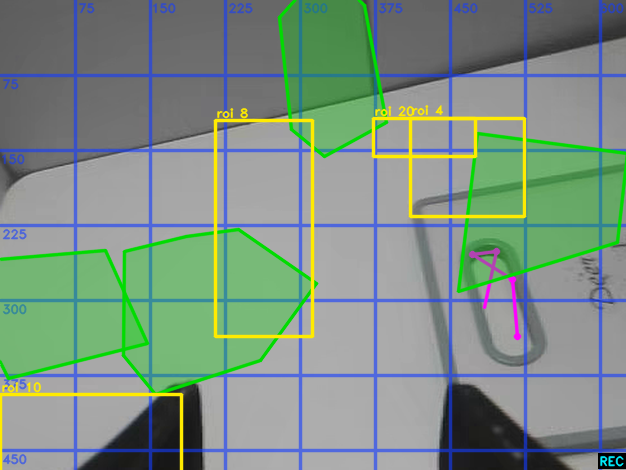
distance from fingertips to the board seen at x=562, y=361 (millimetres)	330
